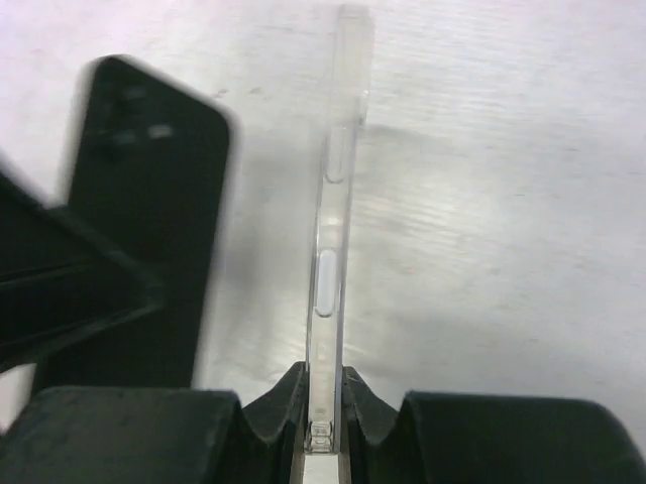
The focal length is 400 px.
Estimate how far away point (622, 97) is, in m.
0.19
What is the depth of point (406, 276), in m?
0.20
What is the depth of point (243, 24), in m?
0.25
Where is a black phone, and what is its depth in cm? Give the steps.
Position in the image: (146, 186)
Endpoints: (91, 226), (213, 249)
Size in the image = √((213 − 91)² + (249 − 226)²) = 124 px
Real size ≈ 5.2 cm
Distance = focal length × real size ÷ size in the image = 400 × 5.2 ÷ 124 = 16.8 cm
